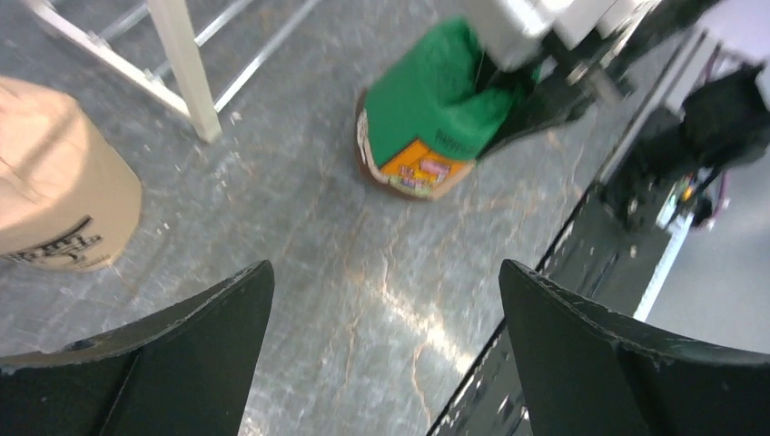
**Question:** how far forward along the gripper's pointing direction is the labelled tan roll relative to the finger tips
a: 16.1 cm
b: 31.0 cm
c: 8.4 cm
d: 59.6 cm
**Answer:** c

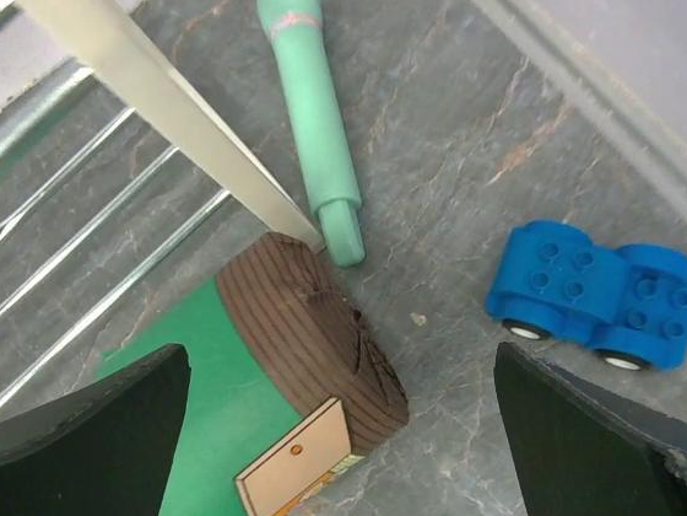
**Question:** how far forward along the gripper's pointing direction is the blue toy car relative to the finger tips
a: 7.5 cm
b: 5.1 cm
**Answer:** a

